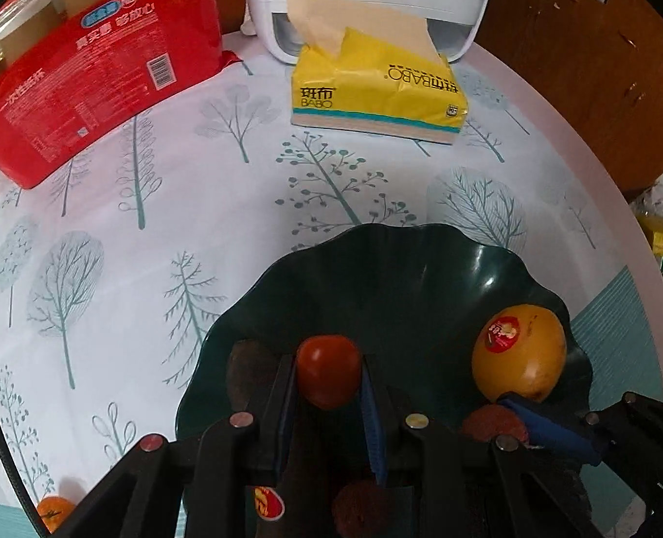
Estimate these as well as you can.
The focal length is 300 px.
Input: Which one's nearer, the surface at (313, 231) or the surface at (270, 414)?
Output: the surface at (270, 414)
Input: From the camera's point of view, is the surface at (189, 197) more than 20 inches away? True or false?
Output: false
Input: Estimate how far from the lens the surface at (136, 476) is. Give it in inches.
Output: 1.9 inches
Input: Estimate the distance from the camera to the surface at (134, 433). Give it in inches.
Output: 5.0 inches
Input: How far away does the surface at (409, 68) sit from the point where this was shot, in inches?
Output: 7.1 inches
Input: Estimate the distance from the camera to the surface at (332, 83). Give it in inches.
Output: 7.2 inches
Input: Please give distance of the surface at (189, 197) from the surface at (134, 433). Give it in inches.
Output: 6.3 inches
